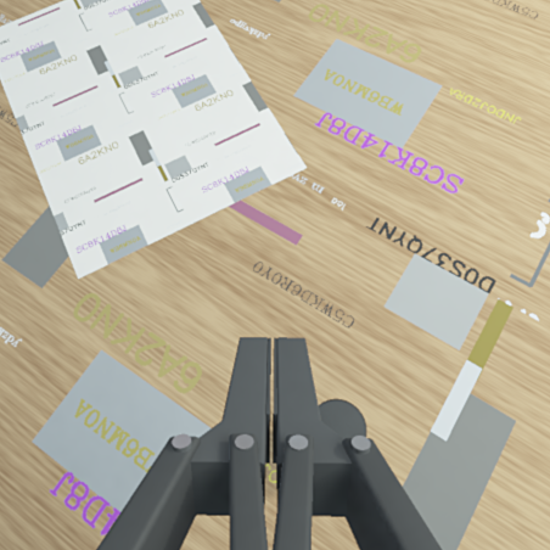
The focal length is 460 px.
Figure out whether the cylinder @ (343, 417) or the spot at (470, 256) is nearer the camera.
The cylinder @ (343, 417).
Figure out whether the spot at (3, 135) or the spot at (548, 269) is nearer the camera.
The spot at (548, 269).
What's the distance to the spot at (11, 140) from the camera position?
0.422 m.
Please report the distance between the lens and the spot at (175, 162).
0.405 m.
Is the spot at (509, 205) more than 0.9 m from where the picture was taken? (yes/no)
No.
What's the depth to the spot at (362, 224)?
0.378 m.
